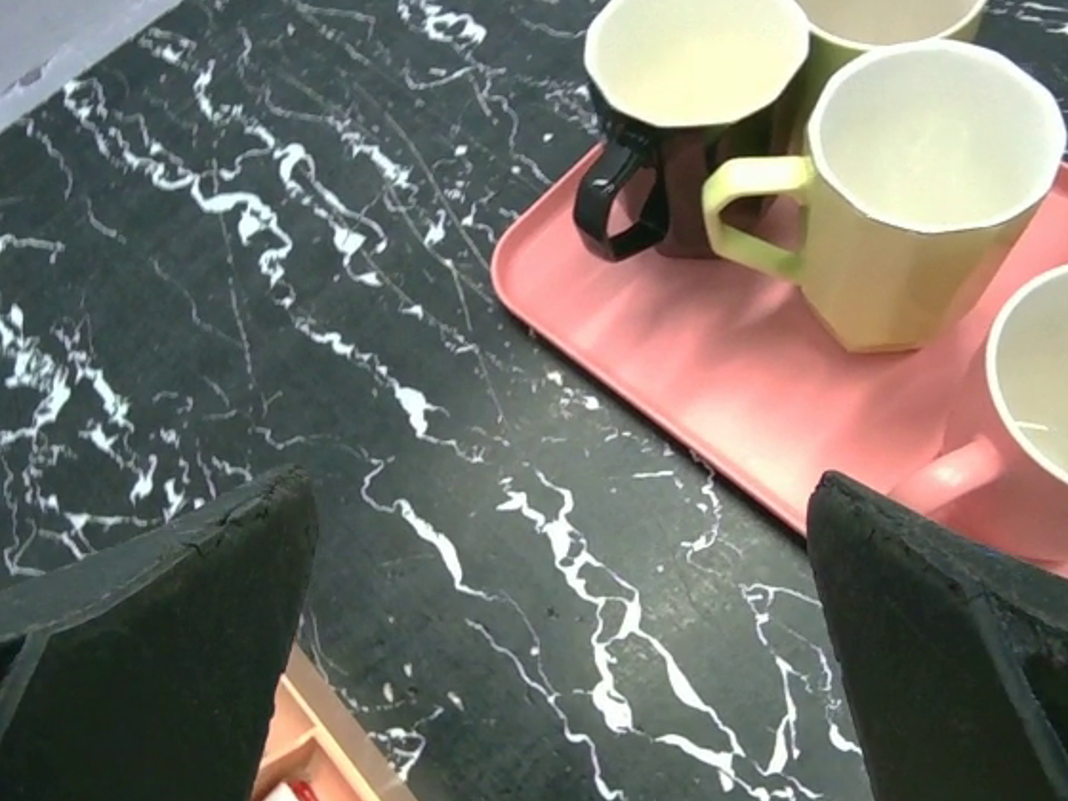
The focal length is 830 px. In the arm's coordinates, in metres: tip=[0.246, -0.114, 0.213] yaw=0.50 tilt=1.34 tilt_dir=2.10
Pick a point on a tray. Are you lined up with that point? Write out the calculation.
Tray: pixel (702, 340)
Where the gripper would land, going straight down: (629, 654)
Offset right in the picture ≈ 0.039 m
Offset up in the picture ≈ 0.138 m
Picture right, in the arm's axes = (cos(yaw), sin(yaw)) = (cos(0.50), sin(0.50)) = (0.878, 0.479)
Picture up, in the arm's axes = (-sin(yaw), cos(yaw)) = (-0.479, 0.878)
Move = offset right × picture right + offset up × picture up = 0.039 × (0.878, 0.479) + 0.138 × (-0.479, 0.878) = (-0.032, 0.140) m
Goal = tip + move = (0.246, -0.114) + (-0.032, 0.140) = (0.214, 0.026) m
Length of the move = √((-0.032)² + 0.140²) = 0.144 m
Lined up (within 0.02 m)? 0.144 ≥ 0.02, so no
